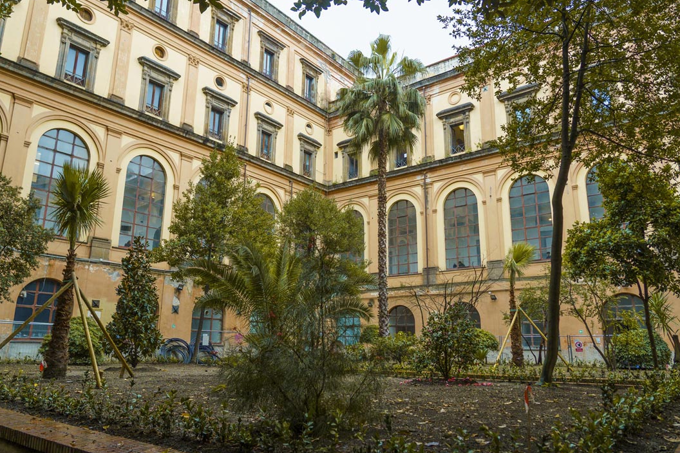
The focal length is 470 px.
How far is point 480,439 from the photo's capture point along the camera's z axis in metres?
4.17

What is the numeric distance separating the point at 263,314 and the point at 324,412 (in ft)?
5.98

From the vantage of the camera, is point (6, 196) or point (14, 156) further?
point (14, 156)

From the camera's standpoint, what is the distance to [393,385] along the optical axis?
8.96m

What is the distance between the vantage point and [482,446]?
153 inches

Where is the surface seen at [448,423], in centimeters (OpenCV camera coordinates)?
(113, 206, 492)

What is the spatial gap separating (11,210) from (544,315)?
17237 mm

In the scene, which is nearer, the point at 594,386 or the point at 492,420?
the point at 492,420

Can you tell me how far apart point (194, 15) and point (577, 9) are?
2106cm

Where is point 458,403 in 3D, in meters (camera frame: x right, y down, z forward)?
(1.64, 2.44, 6.50)

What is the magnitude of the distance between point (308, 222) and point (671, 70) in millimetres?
14683

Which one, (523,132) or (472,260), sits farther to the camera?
(472,260)

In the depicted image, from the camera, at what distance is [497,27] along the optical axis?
8185 mm

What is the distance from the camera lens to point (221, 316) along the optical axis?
21.9m

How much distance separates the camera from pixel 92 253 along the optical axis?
59.1 feet

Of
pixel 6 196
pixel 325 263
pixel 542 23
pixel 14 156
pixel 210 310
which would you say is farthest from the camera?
pixel 210 310

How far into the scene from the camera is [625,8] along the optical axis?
729 cm

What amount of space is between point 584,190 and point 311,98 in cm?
1704

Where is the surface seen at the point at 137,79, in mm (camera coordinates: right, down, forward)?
(-9032, -6561, 20954)

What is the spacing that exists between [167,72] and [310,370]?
70.1ft

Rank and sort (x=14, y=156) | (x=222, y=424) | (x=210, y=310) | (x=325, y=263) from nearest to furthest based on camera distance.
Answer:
(x=222, y=424)
(x=325, y=263)
(x=14, y=156)
(x=210, y=310)

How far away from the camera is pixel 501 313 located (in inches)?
847

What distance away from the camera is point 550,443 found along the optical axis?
399 centimetres
